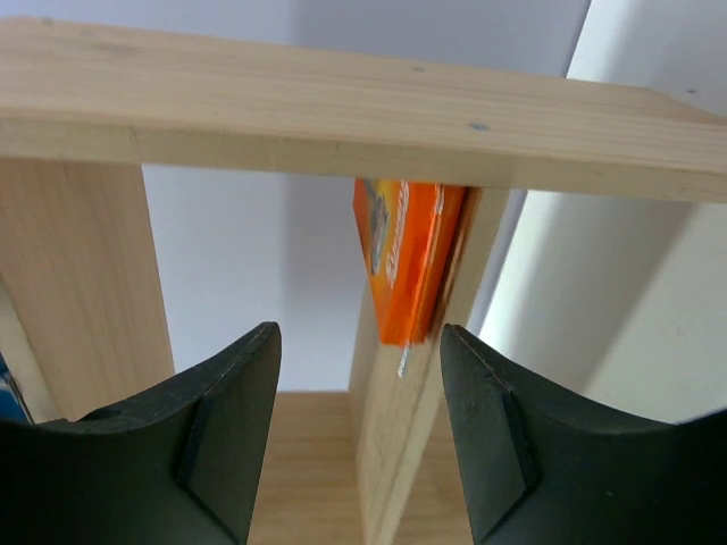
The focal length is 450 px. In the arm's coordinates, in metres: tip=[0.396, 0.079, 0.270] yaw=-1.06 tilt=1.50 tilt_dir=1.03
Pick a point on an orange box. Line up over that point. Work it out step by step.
Orange box: pixel (407, 220)
Going straight down, the gripper lands: right of the image
Offset right in the image ≈ -0.046 m
Offset up in the image ≈ 0.052 m
Image right, in the arm's axes = (cos(yaw), sin(yaw)) = (cos(-1.06), sin(-1.06)) = (0.489, -0.872)
Image up, in the arm's axes = (-sin(yaw), cos(yaw)) = (0.872, 0.489)
Move = offset right * image right + offset up * image up = -0.046 * (0.489, -0.872) + 0.052 * (0.872, 0.489) = (0.023, 0.066) m
New position = tip + move = (0.396, 0.079) + (0.023, 0.066) = (0.419, 0.145) m
Length of the move = sqrt(0.023^2 + 0.066^2) = 0.070 m
Already lined up (within 0.02 m)? 0.070 >= 0.02, so no
